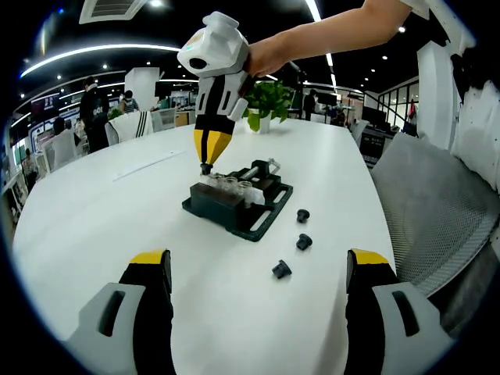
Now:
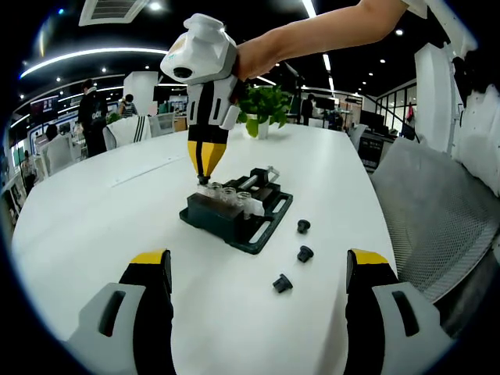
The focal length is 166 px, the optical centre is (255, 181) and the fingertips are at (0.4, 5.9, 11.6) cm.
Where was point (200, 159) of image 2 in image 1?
[205, 148]
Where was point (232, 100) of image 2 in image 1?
[241, 93]
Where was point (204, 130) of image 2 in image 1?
[211, 120]
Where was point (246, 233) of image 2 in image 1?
[247, 221]
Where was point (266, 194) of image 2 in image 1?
[266, 185]
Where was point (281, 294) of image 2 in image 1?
[280, 280]
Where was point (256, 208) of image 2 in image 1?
[257, 197]
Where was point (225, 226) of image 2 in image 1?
[226, 214]
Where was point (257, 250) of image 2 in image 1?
[257, 237]
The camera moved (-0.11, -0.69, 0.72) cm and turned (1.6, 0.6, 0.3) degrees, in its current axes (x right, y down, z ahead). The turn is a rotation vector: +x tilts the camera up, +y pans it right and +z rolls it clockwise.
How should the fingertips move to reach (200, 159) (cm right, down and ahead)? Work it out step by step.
Same point in image 1: (205, 148)
Lens distortion: small
Without the rotation = (205, 148) rotated by (-1.6, -0.6, -0.3) degrees = (203, 153)
Shift in y = 153 - 159 = -6 px, too small to triangulate
Depth ≈ 21.3 cm
Right of the camera ≈ -7.5 cm
Down from the camera ≈ -3.0 cm
From the fingertips = (right, down, depth) - fingertips = (-7.5, -3.0, 21.3) - (0.4, 5.9, 11.6) = (-7.9, -8.9, 9.7) cm
Between the fingers? no
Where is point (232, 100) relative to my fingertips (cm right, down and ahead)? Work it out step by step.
Same point in image 1: (241, 93)
Lens distortion: small
Without the rotation = (241, 93) rotated by (-1.6, -0.6, -0.3) degrees = (239, 99)
Shift in x = 239 - 232 = 7 px, too small to triangulate
Depth ≈ 17.6 cm
Right of the camera ≈ -2.8 cm
Down from the camera ≈ -9.5 cm
From the fingertips = (right, down, depth) - fingertips = (-2.8, -9.5, 17.6) - (0.4, 5.9, 11.6) = (-3.2, -15.4, 6.0) cm
Between the fingers? no
